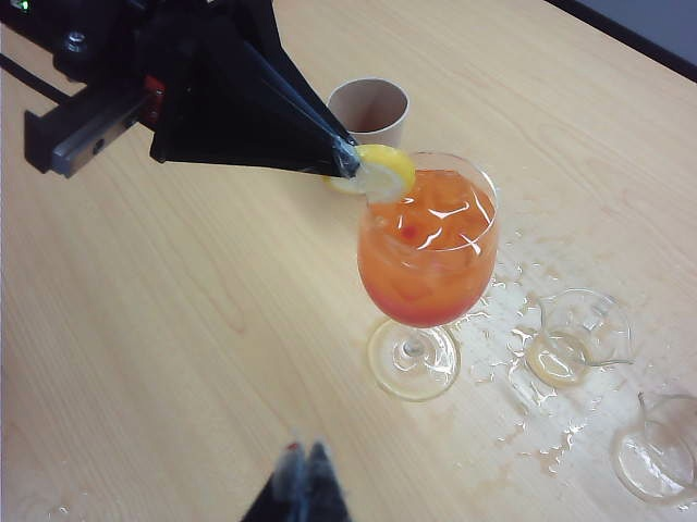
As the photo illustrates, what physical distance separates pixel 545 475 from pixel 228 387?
0.814ft

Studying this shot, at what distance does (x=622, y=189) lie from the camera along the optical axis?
1.619 ft

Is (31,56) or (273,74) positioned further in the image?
(31,56)

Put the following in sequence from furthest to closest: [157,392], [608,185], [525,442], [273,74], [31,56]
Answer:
[31,56]
[608,185]
[157,392]
[525,442]
[273,74]

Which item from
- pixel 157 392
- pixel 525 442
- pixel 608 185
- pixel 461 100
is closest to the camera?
pixel 525 442

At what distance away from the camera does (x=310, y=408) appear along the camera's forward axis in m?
0.389

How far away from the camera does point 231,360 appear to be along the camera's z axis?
41.4 centimetres

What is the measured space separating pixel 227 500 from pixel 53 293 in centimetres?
25.5

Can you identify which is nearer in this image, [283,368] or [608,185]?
[283,368]

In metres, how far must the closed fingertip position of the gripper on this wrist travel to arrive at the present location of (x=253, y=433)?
0.309

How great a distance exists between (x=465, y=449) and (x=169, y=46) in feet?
1.067

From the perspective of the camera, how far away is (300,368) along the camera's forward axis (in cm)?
40.8

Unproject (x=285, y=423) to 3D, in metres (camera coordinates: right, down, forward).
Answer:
(-0.053, 0.127, 0.384)

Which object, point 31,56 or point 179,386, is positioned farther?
point 31,56

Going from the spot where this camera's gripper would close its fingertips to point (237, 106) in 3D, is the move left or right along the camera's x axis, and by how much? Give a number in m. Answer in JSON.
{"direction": "left", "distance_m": 0.039}

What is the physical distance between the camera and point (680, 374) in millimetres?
390

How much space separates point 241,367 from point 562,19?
596 millimetres

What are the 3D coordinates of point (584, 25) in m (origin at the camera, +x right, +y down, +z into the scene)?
(0.296, -0.302, 0.641)

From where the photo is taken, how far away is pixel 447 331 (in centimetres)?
41.8

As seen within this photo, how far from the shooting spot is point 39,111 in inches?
23.58

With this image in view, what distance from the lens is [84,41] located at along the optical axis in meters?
0.177

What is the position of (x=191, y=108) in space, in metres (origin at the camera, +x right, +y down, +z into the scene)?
(-0.066, -0.061, 0.201)

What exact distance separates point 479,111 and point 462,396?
0.332 metres

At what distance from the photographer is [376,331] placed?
42.2 centimetres

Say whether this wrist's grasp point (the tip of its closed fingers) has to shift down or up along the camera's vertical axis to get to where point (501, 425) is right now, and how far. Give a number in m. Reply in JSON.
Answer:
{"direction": "down", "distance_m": 0.089}

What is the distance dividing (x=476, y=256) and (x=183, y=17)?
0.160 meters

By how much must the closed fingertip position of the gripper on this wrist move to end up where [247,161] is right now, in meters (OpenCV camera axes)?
(-0.037, -0.079, 0.118)
